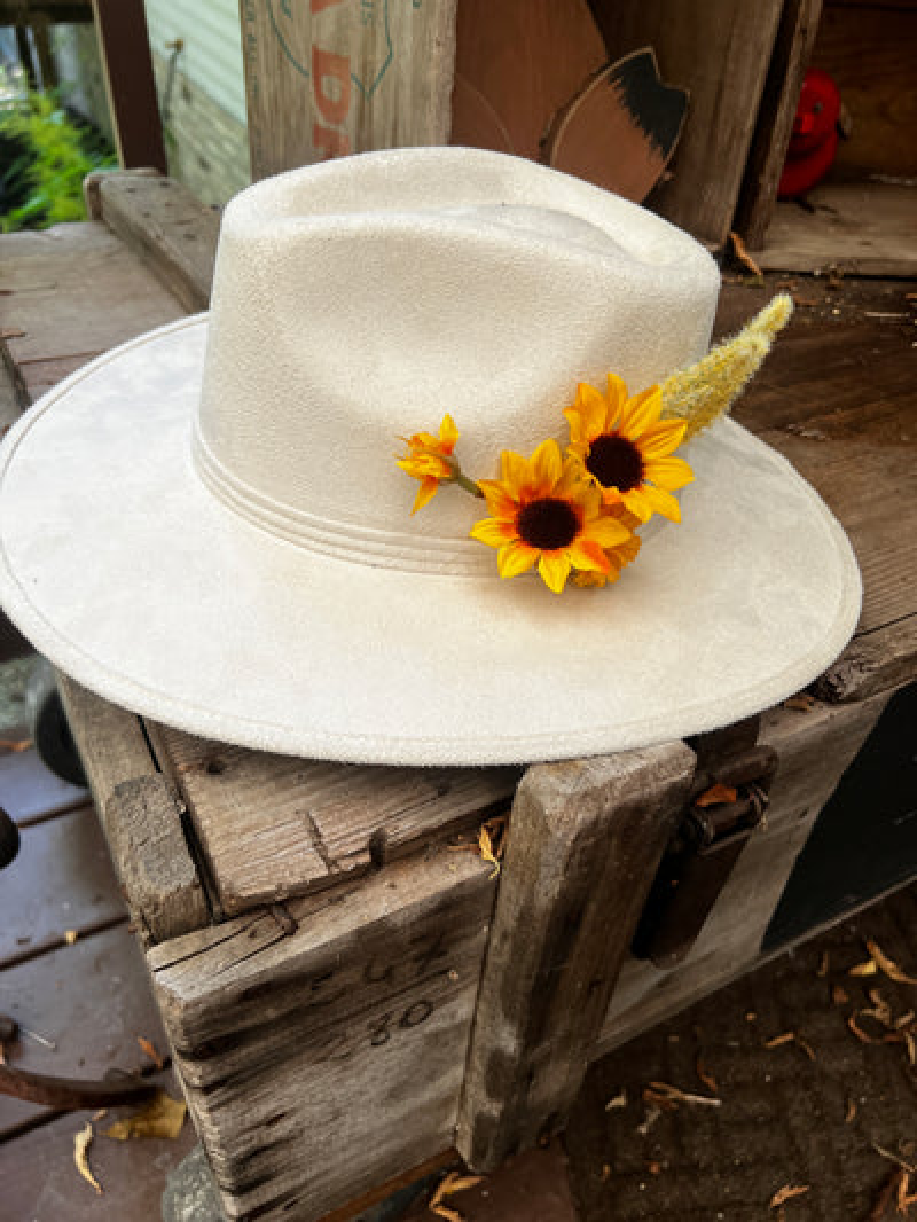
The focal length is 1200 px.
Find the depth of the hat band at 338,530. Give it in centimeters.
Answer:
around 45.2 centimeters
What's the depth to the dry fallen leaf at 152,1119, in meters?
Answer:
around 0.663 meters
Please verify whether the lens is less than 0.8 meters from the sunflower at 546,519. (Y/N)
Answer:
Y
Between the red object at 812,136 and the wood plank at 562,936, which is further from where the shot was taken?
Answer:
the red object
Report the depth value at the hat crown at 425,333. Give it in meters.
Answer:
around 0.429 meters
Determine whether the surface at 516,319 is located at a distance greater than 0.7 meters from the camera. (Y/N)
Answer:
N
